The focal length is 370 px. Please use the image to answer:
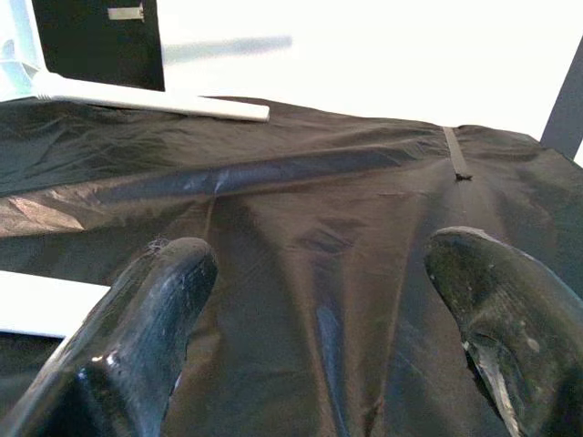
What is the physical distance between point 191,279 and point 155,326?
1.6cm

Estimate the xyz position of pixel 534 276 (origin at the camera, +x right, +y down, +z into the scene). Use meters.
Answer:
(0.045, 0.012, 0.067)

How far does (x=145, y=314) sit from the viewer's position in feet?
0.213

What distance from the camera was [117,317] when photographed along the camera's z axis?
63 millimetres

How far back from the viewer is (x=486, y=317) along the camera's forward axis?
74 millimetres

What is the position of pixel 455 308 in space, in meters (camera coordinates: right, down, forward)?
(0.039, 0.023, 0.088)

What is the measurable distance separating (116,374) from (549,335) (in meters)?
0.070

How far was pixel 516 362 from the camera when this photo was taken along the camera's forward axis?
0.216ft

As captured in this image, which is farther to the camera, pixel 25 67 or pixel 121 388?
pixel 25 67

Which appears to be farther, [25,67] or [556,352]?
[25,67]

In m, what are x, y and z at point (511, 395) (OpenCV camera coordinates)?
(0.041, 0.034, 0.068)

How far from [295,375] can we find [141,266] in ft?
0.452

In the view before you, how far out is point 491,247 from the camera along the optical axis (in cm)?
7.7

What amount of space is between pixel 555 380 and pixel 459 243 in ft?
0.110

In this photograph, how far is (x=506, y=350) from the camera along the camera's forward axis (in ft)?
0.224

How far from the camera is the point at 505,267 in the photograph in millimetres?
72

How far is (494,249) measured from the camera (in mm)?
76

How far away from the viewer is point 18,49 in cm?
54.8

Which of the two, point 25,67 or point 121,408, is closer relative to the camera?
point 121,408

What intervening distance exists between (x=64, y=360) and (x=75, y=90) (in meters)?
0.553

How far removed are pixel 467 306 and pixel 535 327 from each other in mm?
21
